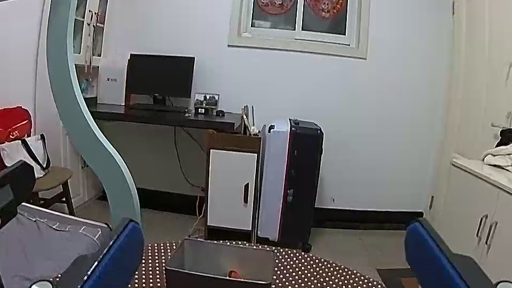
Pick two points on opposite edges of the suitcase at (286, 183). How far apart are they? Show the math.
True size ≈ 32.2 cm
Opposite edges: (261, 181), (317, 186)
Size in the image = √((317 − 261)² + (186 − 181)²) = 56 px
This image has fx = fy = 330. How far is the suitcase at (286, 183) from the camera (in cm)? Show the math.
Distance from the camera = focal length × true size / size in the image = 330 × 32.2 / 56 = 189.8 cm
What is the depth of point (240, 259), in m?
0.460
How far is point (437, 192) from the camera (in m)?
2.259
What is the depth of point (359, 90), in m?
2.330
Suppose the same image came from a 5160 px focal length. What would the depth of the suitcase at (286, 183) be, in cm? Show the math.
Distance from the camera = focal length × true size / size in the image = 5160 × 32.2 / 56 = 2967.0 cm
